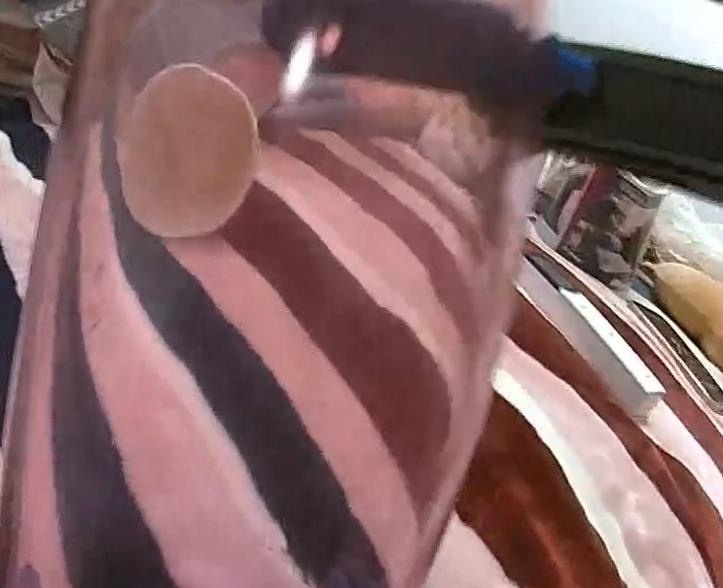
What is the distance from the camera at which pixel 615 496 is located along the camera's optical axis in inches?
10.81

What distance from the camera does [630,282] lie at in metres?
0.68

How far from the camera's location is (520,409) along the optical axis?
11.20 inches

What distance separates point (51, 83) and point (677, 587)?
19.30 inches

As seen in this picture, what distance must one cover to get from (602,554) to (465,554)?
0.08 metres

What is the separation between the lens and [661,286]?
716 mm

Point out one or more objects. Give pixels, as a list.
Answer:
- clear pink plastic cup [262, 287]

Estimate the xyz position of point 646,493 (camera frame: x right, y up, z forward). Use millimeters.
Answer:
(153, -92, 293)

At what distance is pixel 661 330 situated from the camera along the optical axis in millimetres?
599

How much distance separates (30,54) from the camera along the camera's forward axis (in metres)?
0.42

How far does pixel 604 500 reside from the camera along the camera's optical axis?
0.27 meters

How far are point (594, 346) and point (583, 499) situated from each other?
16.9 cm

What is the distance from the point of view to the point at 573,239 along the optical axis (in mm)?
652

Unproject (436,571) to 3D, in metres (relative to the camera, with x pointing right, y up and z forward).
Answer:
(0.027, -0.085, 0.186)
